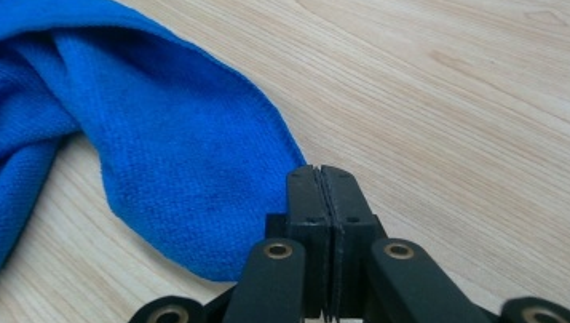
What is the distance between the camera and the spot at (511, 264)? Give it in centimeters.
12.5 centimeters
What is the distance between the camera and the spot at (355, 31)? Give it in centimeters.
19.7 centimeters
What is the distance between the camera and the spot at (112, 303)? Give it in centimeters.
12.9 centimeters
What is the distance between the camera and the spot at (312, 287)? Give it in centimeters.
7.8 centimeters
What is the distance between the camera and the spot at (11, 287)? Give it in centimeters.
13.6 centimeters
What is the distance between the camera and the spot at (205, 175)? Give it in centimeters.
13.0 centimeters
